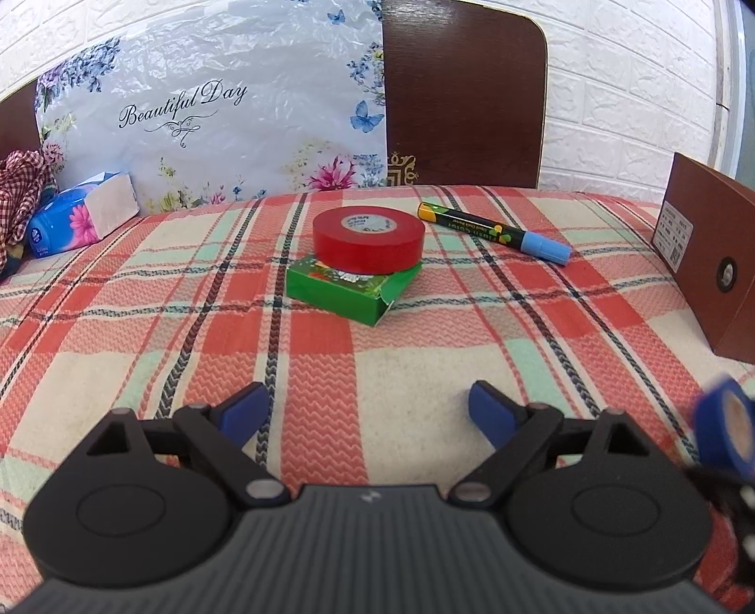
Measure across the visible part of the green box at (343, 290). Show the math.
True size ≈ 7.1 cm
Endpoints: (285, 287), (401, 293)
Apparent size = √((401 - 285)² + (293 - 287)²) = 116 px
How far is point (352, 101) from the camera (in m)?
0.347
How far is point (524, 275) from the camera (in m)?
0.238
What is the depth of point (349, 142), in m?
0.374
